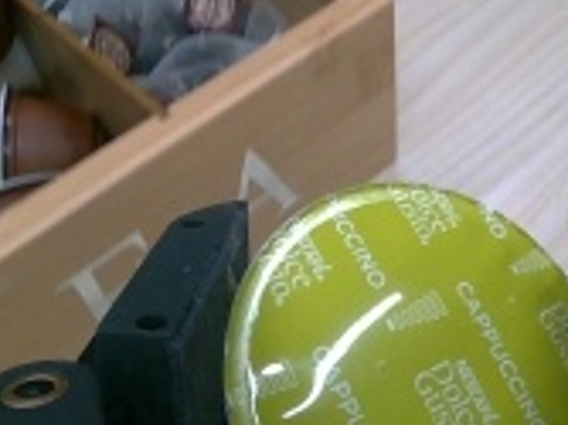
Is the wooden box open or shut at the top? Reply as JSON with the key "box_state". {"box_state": "open"}
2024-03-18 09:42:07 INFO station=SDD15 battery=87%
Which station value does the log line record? The log line records the station as SDD15.
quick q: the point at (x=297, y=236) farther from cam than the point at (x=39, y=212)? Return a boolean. false
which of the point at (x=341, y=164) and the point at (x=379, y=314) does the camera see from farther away My answer is the point at (x=341, y=164).
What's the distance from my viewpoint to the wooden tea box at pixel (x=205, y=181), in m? Estimated at 0.218 m.
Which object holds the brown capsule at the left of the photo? The brown capsule is in a compartment of the wooden box.
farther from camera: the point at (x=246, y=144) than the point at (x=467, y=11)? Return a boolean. false
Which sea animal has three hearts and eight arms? An octopus has three hearts and eight arms.
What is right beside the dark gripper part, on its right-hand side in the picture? A round green capsule lid marked Cappuccino is right beside it.
